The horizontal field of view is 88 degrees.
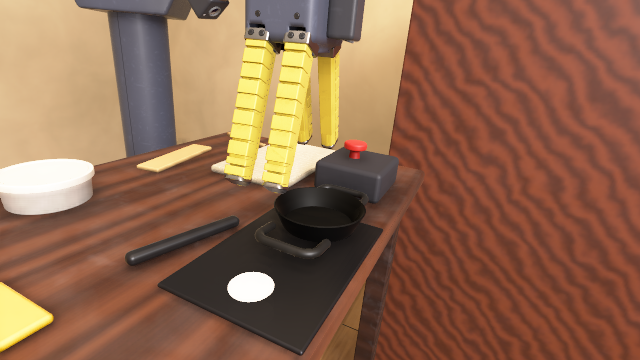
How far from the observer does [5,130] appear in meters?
2.046

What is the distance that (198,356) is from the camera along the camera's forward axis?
24.0 centimetres

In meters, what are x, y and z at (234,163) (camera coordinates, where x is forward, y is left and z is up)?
(0.240, 0.061, 0.012)

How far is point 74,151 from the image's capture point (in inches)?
95.71

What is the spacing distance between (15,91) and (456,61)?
2557 millimetres

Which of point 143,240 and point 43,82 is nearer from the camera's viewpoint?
point 143,240

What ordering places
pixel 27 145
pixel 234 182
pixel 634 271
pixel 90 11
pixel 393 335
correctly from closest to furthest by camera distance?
pixel 234 182, pixel 634 271, pixel 393 335, pixel 27 145, pixel 90 11

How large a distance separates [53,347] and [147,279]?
0.084 meters

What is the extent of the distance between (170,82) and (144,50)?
0.380 feet

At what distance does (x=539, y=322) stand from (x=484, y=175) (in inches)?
14.29

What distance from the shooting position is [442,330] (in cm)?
86.9

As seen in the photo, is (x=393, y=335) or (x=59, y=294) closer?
(x=59, y=294)

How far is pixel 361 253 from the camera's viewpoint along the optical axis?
0.373 m

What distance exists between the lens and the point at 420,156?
2.503ft

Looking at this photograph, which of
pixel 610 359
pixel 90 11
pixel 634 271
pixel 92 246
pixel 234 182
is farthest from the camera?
pixel 90 11

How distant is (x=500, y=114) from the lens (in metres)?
0.669

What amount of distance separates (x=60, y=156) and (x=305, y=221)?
2655 millimetres

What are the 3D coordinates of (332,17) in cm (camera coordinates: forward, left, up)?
(24.5, -0.9, 11.9)

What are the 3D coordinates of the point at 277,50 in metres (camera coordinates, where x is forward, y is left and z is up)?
(0.251, 0.032, 0.097)

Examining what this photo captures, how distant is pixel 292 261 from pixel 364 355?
595 millimetres

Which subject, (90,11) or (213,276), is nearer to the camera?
(213,276)

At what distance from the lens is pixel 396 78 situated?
2131 millimetres

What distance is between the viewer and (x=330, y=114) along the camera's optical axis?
0.334 metres
